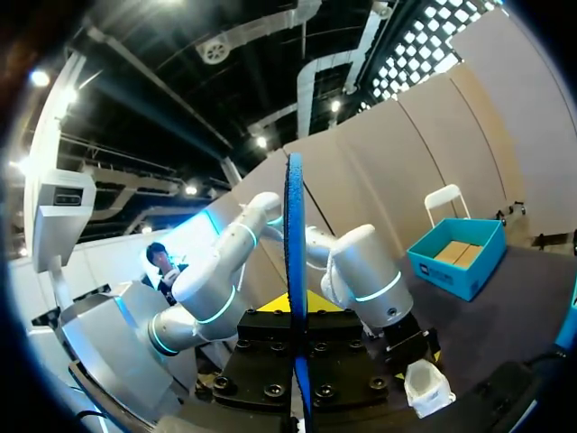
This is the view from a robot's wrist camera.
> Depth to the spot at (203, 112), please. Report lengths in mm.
It's roughly 3522 mm from the lens.
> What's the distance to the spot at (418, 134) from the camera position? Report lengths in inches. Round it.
The depth is 64 in.
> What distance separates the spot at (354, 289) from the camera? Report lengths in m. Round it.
About 0.30 m from the camera.
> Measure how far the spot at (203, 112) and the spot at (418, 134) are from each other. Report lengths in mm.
They're about 4397 mm apart.
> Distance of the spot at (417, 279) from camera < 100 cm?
Yes.
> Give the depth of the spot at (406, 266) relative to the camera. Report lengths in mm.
It's 883 mm away.
